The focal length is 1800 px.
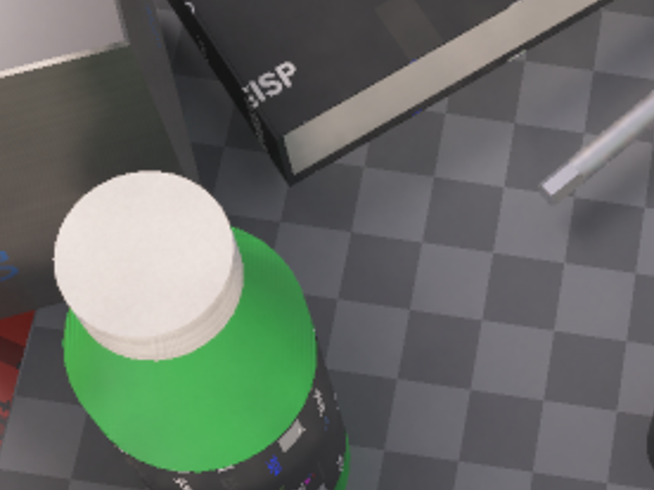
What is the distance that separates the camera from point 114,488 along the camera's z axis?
448 mm

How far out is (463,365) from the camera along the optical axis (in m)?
0.451

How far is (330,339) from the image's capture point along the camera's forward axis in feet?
1.497

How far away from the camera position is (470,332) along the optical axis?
454 mm

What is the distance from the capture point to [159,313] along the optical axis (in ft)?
1.003

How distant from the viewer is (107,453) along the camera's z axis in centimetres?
45.1

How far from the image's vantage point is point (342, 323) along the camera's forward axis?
458mm
